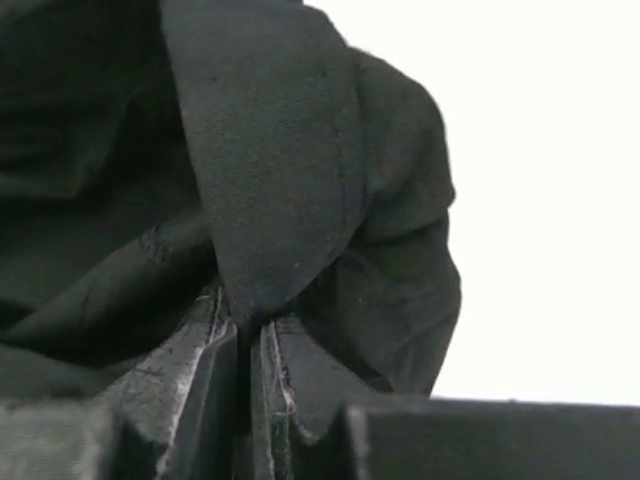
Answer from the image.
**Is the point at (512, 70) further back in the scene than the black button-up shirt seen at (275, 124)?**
yes

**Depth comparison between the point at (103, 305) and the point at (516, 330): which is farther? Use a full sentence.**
Given the point at (103, 305) and the point at (516, 330), the farther one from the lens is the point at (516, 330).

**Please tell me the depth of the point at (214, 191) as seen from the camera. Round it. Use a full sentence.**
The z-distance from the camera to the point at (214, 191) is 13 centimeters.

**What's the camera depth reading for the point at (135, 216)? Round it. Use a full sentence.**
The camera sees the point at (135, 216) at a depth of 25 centimeters.

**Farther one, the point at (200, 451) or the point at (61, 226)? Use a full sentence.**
In this photo, of the point at (200, 451) and the point at (61, 226), the more distant one is the point at (61, 226).

